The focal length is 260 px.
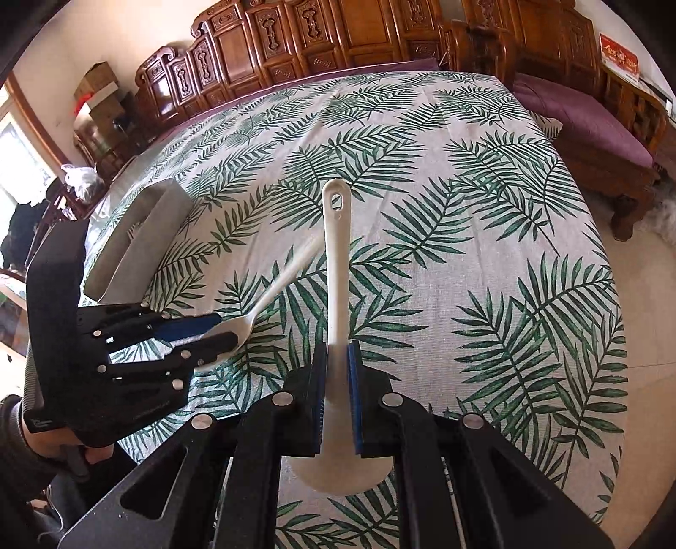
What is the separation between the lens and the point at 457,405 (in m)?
0.136

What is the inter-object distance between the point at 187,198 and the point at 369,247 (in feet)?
0.938

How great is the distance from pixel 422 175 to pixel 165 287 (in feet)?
1.034

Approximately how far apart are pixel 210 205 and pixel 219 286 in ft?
0.499

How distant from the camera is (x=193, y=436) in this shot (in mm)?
58

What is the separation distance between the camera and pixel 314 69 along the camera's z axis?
3.070 ft

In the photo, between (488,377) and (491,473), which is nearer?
(491,473)

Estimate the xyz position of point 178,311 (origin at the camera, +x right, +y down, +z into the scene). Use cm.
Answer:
(-16.7, 2.8, 23.7)

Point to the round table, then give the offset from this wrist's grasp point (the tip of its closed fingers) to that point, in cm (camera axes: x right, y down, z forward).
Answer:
[465, 211], offset (11.3, -10.2, 7.6)

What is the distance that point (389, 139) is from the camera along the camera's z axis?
0.947 ft

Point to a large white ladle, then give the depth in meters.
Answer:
(336,254), 0.136 meters

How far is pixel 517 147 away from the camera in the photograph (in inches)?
9.18

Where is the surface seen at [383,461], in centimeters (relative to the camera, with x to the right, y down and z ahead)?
(2.2, 8.2, 10.0)

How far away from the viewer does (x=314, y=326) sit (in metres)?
0.190

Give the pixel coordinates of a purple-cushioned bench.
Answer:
(583, 123)

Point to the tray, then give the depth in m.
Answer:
(140, 237), 0.254 m

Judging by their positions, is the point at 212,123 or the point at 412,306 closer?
the point at 412,306

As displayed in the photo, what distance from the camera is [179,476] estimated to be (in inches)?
1.68

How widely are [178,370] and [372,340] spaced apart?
0.130 m

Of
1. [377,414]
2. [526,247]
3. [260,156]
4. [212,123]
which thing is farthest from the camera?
[212,123]

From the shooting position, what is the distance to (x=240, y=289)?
22.6 centimetres
